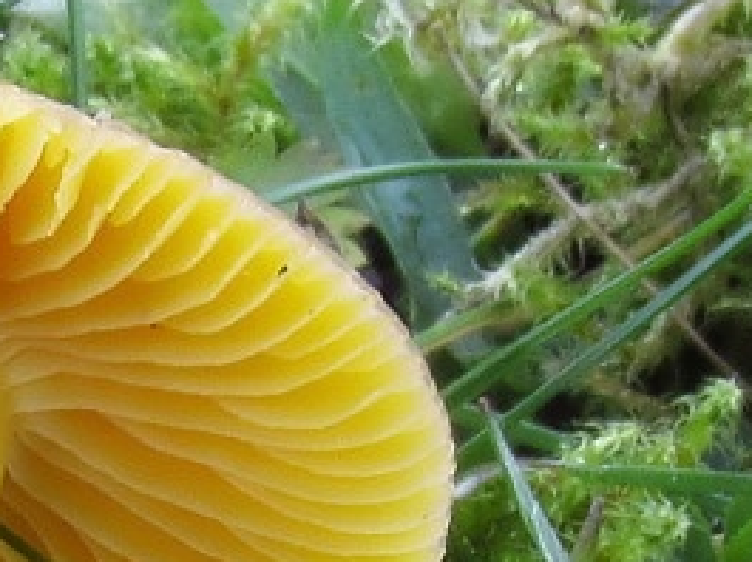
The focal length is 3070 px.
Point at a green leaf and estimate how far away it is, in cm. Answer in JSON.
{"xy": [378, 134], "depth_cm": 18.4}
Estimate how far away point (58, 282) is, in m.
0.121
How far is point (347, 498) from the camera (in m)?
0.126
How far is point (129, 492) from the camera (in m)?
0.137
